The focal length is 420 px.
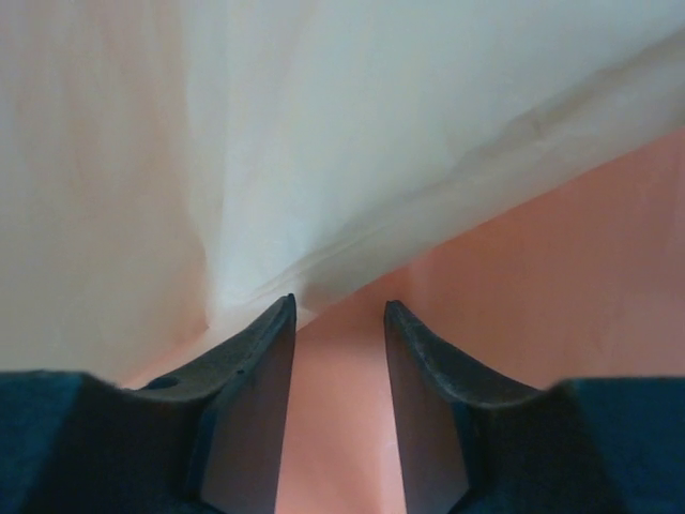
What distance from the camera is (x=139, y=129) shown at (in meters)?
0.156

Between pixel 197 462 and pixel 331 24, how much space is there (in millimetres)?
127

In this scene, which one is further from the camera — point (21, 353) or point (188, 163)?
point (21, 353)

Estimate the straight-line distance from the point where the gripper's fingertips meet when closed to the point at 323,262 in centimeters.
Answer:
1.8

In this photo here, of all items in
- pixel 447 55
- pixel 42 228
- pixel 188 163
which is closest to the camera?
pixel 447 55

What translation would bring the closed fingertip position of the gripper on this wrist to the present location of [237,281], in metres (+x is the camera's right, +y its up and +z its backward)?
(-0.040, 0.009, -0.012)

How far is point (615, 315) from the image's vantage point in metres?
0.135

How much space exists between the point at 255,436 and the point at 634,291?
0.402ft

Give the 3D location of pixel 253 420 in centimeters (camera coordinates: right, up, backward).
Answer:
(-1.8, -3.2, -8.1)

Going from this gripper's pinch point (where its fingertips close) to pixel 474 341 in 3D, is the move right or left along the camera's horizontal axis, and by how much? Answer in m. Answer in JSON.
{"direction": "right", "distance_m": 0.047}

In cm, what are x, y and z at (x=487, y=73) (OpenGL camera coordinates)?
(4.3, 5.5, -12.6)

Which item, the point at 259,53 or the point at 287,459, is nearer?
the point at 259,53

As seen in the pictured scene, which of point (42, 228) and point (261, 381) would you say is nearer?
point (261, 381)

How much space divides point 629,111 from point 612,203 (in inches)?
1.05

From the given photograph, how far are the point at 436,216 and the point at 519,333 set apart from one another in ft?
0.162

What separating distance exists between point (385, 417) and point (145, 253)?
115mm

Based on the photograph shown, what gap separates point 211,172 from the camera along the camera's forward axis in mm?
153

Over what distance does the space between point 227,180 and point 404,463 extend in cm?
10.9

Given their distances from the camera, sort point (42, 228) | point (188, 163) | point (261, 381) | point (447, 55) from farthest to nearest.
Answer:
1. point (42, 228)
2. point (188, 163)
3. point (447, 55)
4. point (261, 381)

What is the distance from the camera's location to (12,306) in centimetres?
19.1

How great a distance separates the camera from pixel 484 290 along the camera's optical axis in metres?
0.143

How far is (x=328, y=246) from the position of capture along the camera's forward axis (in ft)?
0.493

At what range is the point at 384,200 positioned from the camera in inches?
5.59

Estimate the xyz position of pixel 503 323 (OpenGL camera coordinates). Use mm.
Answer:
(54, -23, -144)

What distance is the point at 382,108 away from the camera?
0.135 meters

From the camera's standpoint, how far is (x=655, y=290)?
0.430 feet

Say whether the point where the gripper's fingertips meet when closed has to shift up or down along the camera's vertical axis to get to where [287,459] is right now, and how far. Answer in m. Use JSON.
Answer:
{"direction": "down", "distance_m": 0.067}
